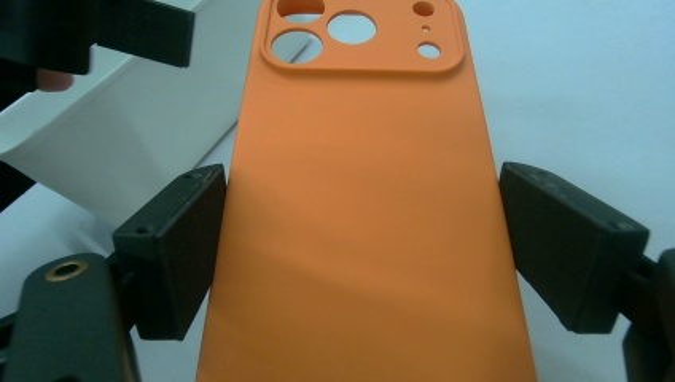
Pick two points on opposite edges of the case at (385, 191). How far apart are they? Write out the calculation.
True size ≈ 6.6 cm
Edge pixels: (228, 191), (499, 191)
Size in pixels = 499 - 228 = 271 px
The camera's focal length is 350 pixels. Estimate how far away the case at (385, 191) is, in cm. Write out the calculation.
Distance from the camera = focal length * true size / size in pixels = 350 * 6.6 / 271 = 8.5 cm
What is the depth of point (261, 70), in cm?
10.1
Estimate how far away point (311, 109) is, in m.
0.10
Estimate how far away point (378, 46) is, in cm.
10.3
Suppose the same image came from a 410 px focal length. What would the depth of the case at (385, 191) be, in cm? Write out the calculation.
Distance from the camera = focal length * true size / size in pixels = 410 * 6.6 / 271 = 10.0 cm
